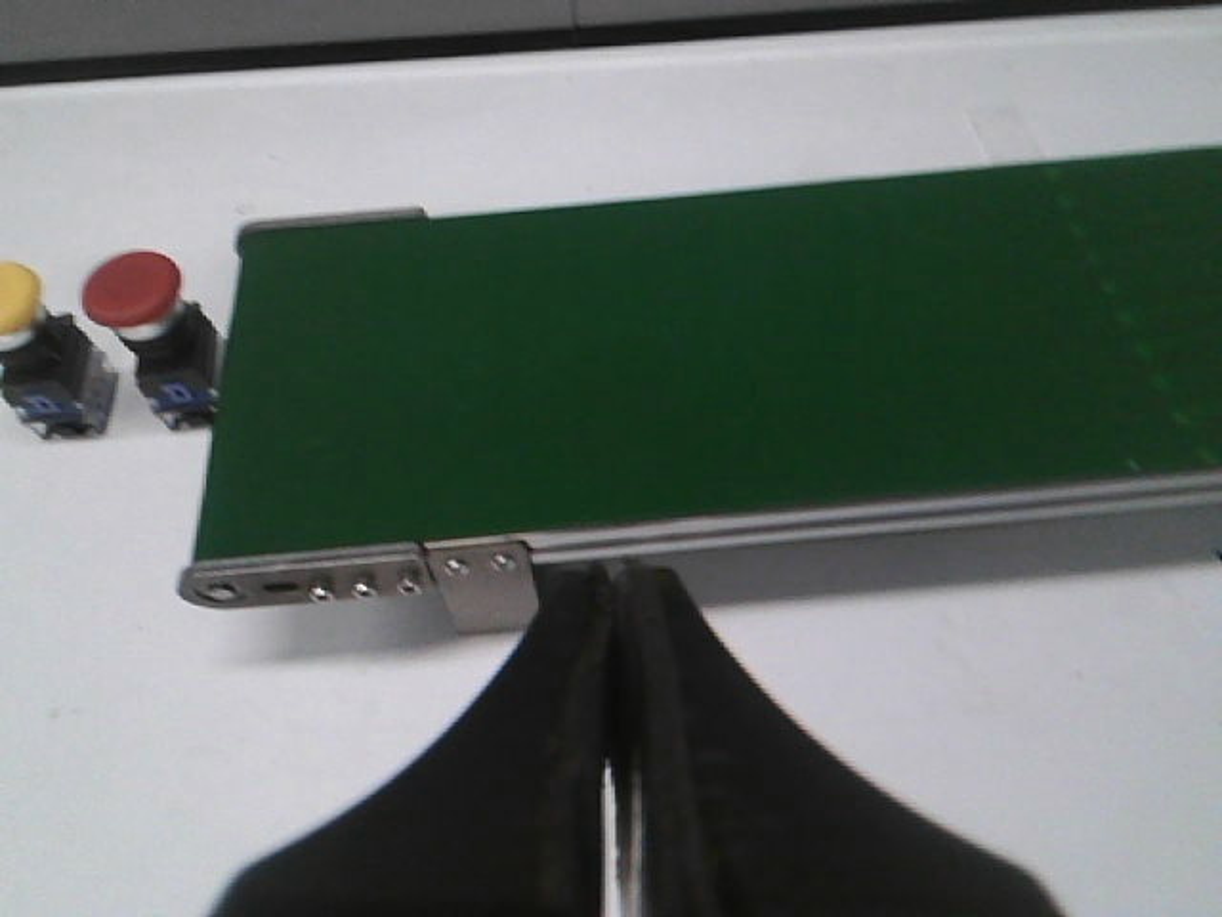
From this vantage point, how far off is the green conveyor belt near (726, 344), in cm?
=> ~35.3 cm
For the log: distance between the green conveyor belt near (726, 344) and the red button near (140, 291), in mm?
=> ~231 mm
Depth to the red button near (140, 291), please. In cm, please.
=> ~37.1 cm
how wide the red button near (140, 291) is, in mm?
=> ~38 mm
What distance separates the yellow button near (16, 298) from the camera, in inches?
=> ~14.6 in
